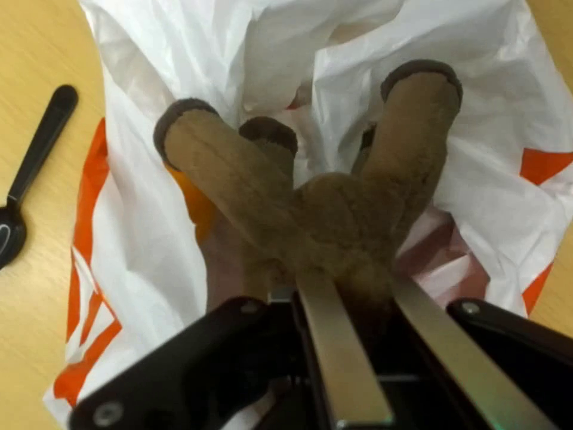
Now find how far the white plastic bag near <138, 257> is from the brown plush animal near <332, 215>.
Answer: 118mm.
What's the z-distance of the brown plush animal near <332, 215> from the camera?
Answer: 131mm.
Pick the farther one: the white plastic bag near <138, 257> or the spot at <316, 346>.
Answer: The white plastic bag near <138, 257>.
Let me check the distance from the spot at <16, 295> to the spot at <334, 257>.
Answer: 306mm.
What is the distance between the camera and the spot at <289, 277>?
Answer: 133mm.
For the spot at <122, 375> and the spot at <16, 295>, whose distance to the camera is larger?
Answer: The spot at <16, 295>.
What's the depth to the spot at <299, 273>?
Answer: 128mm.
